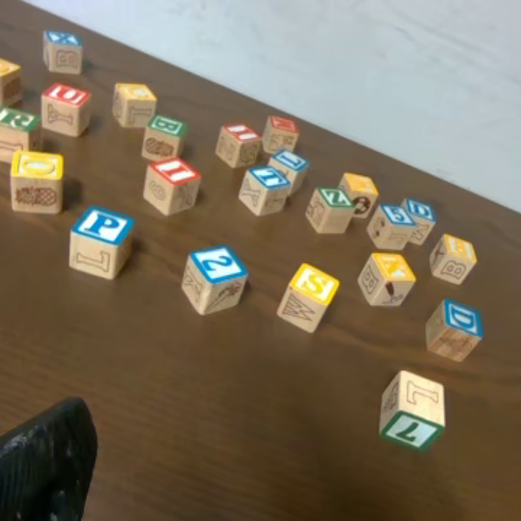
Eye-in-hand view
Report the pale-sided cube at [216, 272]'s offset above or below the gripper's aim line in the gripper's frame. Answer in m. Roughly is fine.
It's 0.06 meters down.
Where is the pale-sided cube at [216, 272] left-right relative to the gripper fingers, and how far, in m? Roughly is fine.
Close to 0.07 meters to the left.
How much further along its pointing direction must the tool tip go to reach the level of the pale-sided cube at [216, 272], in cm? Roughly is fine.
Approx. 19 centimeters.
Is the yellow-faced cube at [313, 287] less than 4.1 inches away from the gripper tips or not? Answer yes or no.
No
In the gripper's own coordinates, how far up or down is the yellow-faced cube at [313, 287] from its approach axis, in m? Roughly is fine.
Move 0.08 meters down.
